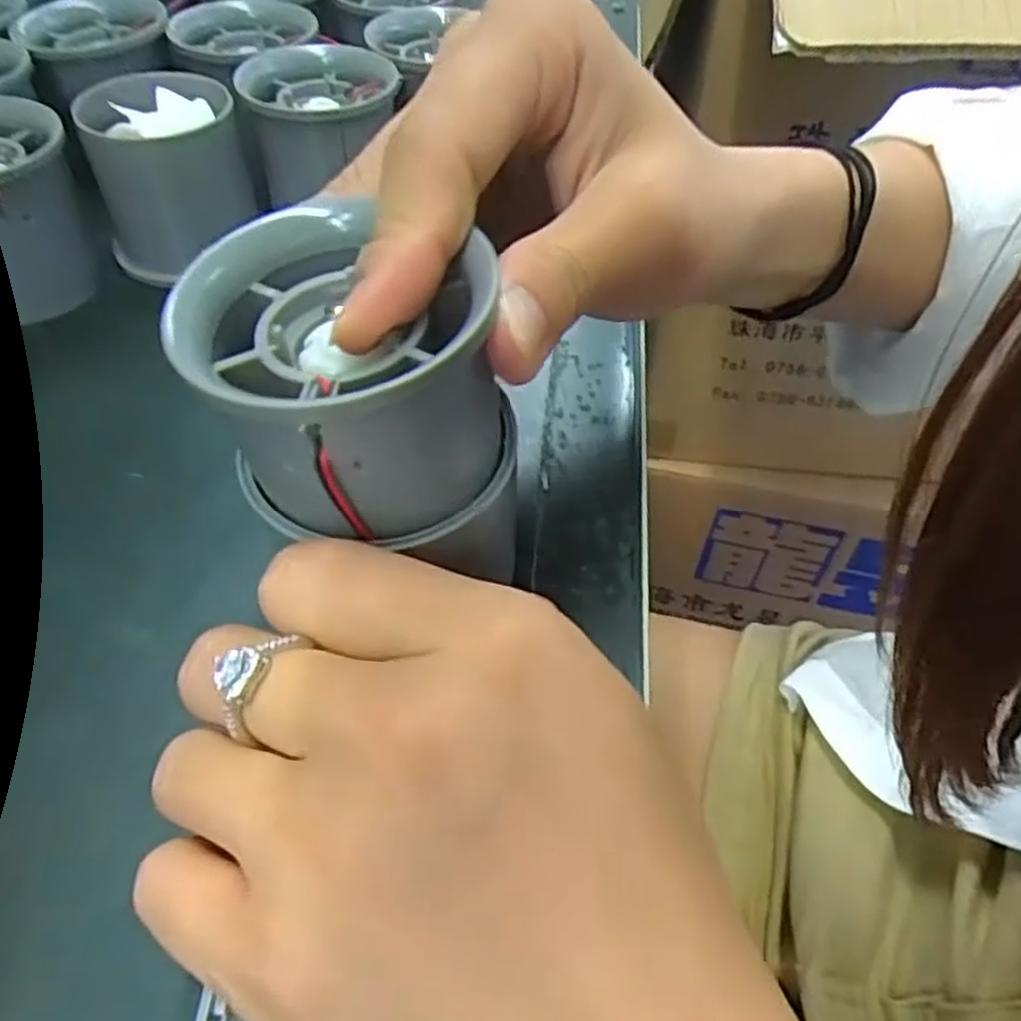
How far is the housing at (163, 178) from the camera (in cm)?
27.8
